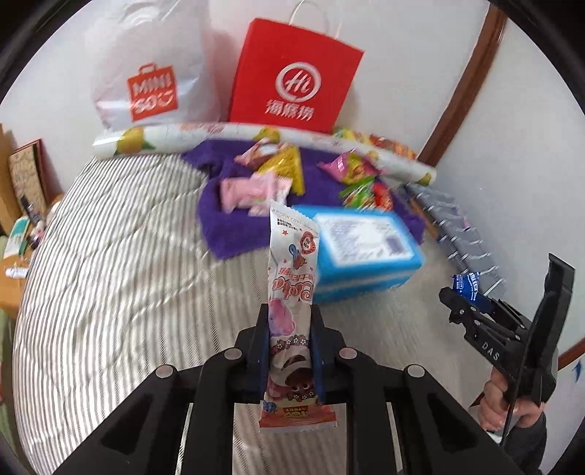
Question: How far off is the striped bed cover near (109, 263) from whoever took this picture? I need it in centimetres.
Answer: Its depth is about 18.7 centimetres.

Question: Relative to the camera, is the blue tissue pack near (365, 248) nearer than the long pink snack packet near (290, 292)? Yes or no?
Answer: no

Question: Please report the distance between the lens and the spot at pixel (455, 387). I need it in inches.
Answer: Depth: 7.8 inches.

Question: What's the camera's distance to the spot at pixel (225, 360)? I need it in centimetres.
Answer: Roughly 7.2 centimetres from the viewpoint.

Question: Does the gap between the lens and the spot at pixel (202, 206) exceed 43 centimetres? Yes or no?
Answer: no

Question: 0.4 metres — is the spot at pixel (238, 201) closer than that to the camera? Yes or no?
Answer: yes

